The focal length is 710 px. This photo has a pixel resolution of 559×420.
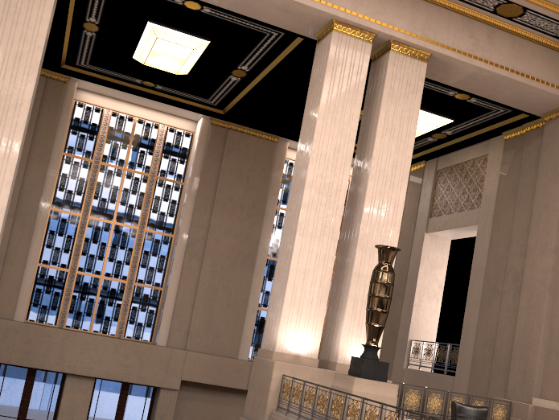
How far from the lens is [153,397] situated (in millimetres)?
16519

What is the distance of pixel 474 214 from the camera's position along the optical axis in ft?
50.2

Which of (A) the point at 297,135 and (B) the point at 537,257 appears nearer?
(B) the point at 537,257

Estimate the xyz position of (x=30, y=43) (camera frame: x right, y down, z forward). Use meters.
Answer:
(-3.36, -2.24, 9.82)

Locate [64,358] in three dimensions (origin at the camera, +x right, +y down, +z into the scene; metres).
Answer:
(-4.72, 3.26, 15.44)

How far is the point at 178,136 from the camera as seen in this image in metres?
17.9

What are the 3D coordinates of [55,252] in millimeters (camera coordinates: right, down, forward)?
(-5222, 996, 16608)

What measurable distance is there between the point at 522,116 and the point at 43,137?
1034 cm

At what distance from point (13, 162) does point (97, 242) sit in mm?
7569

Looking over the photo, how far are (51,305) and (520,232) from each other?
34.4 feet

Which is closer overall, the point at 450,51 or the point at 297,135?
the point at 450,51

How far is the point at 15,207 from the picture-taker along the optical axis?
51.9 feet

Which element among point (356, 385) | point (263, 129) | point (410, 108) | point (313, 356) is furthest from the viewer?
point (263, 129)

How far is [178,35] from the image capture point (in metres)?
13.3

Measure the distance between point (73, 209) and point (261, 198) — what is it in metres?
4.50

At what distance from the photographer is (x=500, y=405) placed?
12.2 metres

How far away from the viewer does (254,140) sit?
17.9 metres

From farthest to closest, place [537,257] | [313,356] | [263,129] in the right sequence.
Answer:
[263,129]
[537,257]
[313,356]

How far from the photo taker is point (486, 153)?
1546cm

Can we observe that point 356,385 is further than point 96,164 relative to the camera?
No

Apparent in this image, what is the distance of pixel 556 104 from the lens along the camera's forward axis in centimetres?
1293

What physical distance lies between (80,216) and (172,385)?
179 inches

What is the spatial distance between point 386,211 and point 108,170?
835cm
